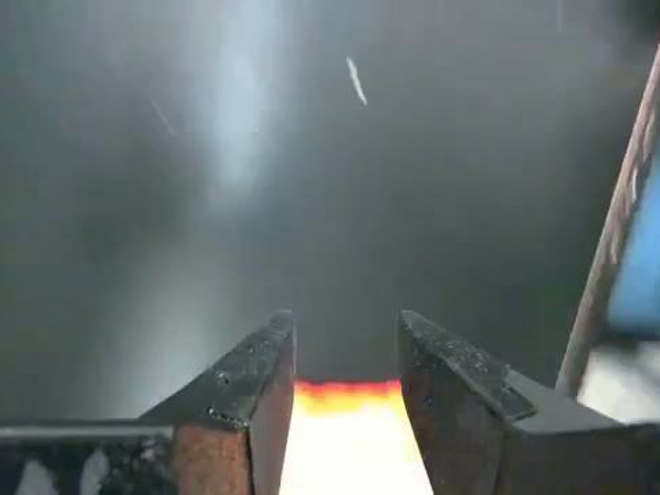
**Question:** How far back from the lens is the surface at [530, 404]? A rough figure will do. Spell it out.
**Answer:** Six centimetres.

**Question:** How far from the camera would you say the surface at [308, 352] is? A rough figure will do. Spell it out.
**Answer:** Twenty-four centimetres.

**Question:** Work out whether the surface at [450, 400] or the surface at [605, 206] is the more distant one.
**Answer:** The surface at [605, 206].

